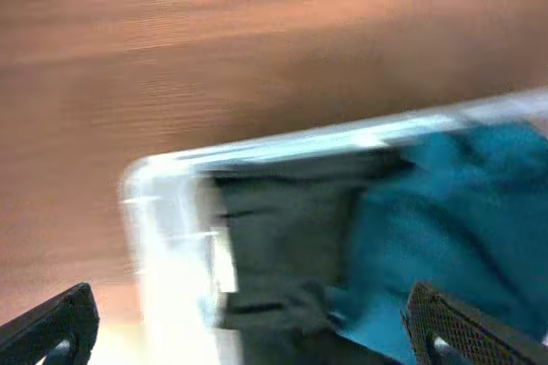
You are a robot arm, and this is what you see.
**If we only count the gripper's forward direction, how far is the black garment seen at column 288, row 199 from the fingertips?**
22.6 cm.

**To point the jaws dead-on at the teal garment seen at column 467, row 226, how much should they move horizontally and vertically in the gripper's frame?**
Right 18.3 cm and down 8.4 cm.

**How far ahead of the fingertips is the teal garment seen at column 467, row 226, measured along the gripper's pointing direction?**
16.5 cm.

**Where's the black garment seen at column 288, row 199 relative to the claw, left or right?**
Right.

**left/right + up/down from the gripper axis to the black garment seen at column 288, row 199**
Right 3.5 cm and down 9.1 cm.

